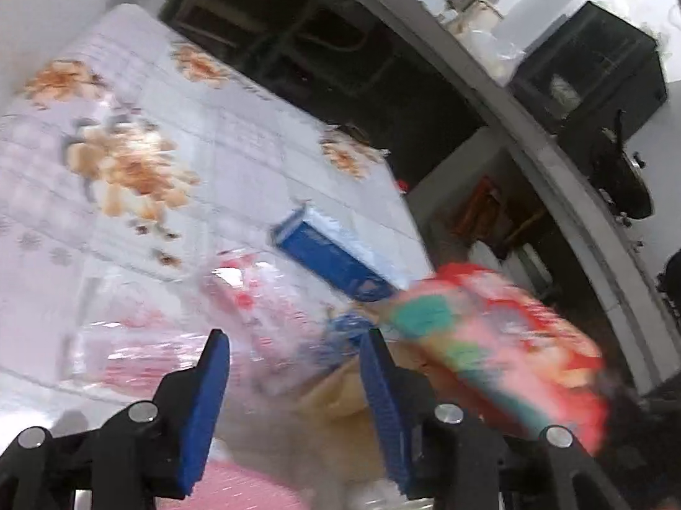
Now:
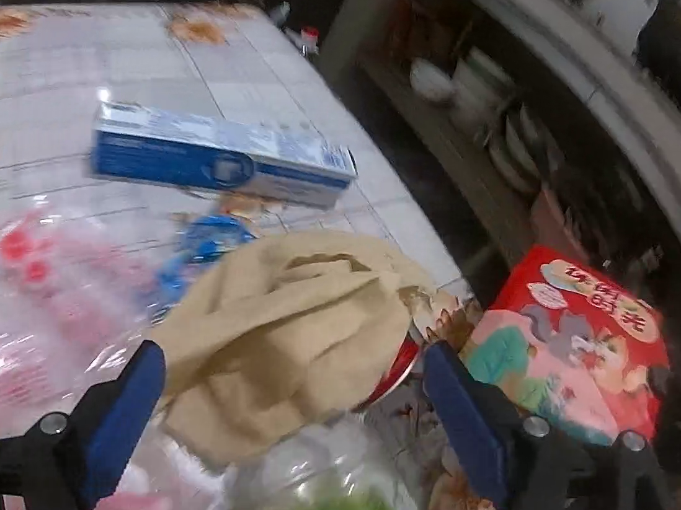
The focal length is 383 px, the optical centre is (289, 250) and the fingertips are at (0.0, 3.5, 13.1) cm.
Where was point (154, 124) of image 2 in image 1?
[338, 235]
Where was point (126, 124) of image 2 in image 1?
[323, 226]
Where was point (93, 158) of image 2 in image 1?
[281, 235]
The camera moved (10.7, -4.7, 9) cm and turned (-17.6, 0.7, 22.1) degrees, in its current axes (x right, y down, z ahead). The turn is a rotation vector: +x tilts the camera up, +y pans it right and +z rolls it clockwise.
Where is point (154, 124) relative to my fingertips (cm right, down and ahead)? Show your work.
In image 1: (338, 235)
Lens distortion: too large to triangulate
Depth ≈ 24.5 cm
Right of the camera ≈ -9.4 cm
Down from the camera ≈ -8.8 cm
Offset = (right, down, depth) − fingertips = (-9.4, -8.8, 24.5) − (0.0, 3.5, 13.1) = (-9.4, -12.3, 11.4) cm
Between the fingers? no
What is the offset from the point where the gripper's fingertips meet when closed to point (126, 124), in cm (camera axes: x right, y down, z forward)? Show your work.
In image 1: (323, 226)
Lens distortion: too large to triangulate
Depth ≈ 23.5 cm
Right of the camera ≈ -11.2 cm
Down from the camera ≈ -8.6 cm
Offset = (right, down, depth) − fingertips = (-11.2, -8.6, 23.5) − (0.0, 3.5, 13.1) = (-11.2, -12.1, 10.4) cm
Between the fingers? no
